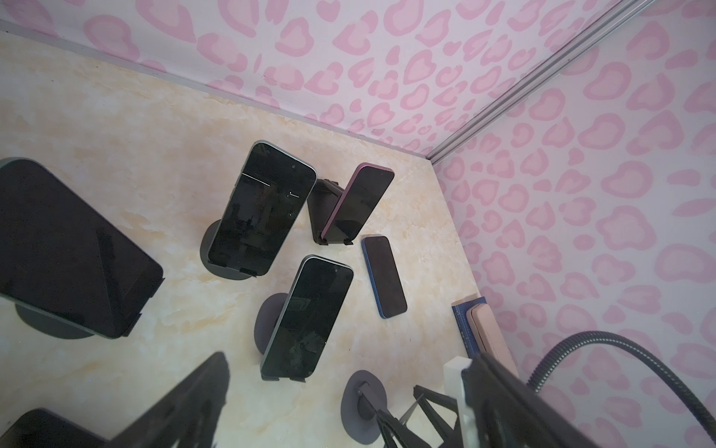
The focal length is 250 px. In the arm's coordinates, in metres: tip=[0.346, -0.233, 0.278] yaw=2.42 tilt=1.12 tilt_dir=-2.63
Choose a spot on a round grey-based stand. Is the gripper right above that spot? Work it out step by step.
Round grey-based stand: at (359, 420)
Going straight down, the gripper lands at: (208, 382)
Gap right in the picture ≈ 0.208 m
Gap up in the picture ≈ -0.043 m
Picture right, in the arm's axes = (cos(yaw), sin(yaw)) = (cos(2.42), sin(2.42)) = (-0.751, 0.661)
Picture up, in the arm's axes = (-sin(yaw), cos(yaw)) = (-0.661, -0.751)
Move = gap right * picture right + gap up * picture up = 0.208 * (-0.751, 0.661) + (-0.043) * (-0.661, -0.751) = (-0.128, 0.170) m
Target = tip + move = (0.346, -0.233) + (-0.128, 0.170) = (0.218, -0.063) m
Length of the move = sqrt((-0.128)^2 + 0.170^2) = 0.213 m
Lined up (within 0.02 m)? 0.213 >= 0.02, so no
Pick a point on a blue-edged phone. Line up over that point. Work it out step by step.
Blue-edged phone: at (384, 276)
Going straight down, the gripper lands at: (208, 382)
Gap right in the picture ≈ 0.266 m
Gap up in the picture ≈ 0.169 m
Picture right, in the arm's axes = (cos(yaw), sin(yaw)) = (cos(2.42), sin(2.42)) = (-0.751, 0.661)
Picture up, in the arm's axes = (-sin(yaw), cos(yaw)) = (-0.661, -0.751)
Move = gap right * picture right + gap up * picture up = 0.266 * (-0.751, 0.661) + 0.169 * (-0.661, -0.751) = (-0.311, 0.049) m
Target = tip + move = (0.346, -0.233) + (-0.311, 0.049) = (0.035, -0.184) m
Length of the move = sqrt((-0.311)^2 + 0.049^2) = 0.315 m
Already lined up (within 0.02 m)? 0.315 >= 0.02, so no
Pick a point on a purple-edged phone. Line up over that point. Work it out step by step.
Purple-edged phone: at (371, 179)
Going straight down, the gripper lands at: (208, 382)
Gap right in the picture ≈ 0.130 m
Gap up in the picture ≈ 0.238 m
Picture right, in the arm's axes = (cos(yaw), sin(yaw)) = (cos(2.42), sin(2.42)) = (-0.751, 0.661)
Picture up, in the arm's axes = (-sin(yaw), cos(yaw)) = (-0.661, -0.751)
Move = gap right * picture right + gap up * picture up = 0.130 * (-0.751, 0.661) + 0.238 * (-0.661, -0.751) = (-0.255, -0.093) m
Target = tip + move = (0.346, -0.233) + (-0.255, -0.093) = (0.091, -0.326) m
Length of the move = sqrt((-0.255)^2 + (-0.093)^2) = 0.271 m
Already lined up (within 0.02 m)? 0.271 >= 0.02, so no
